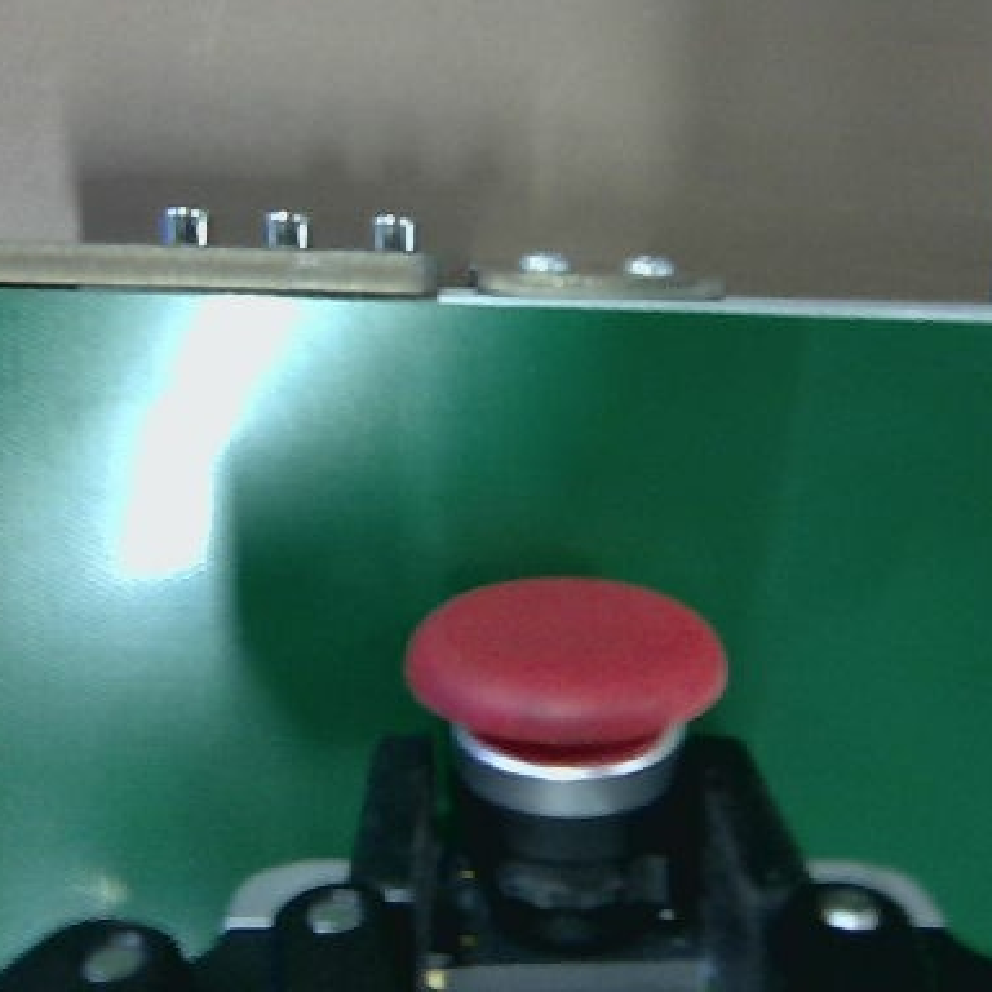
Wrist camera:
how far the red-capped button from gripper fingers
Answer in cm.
3 centimetres
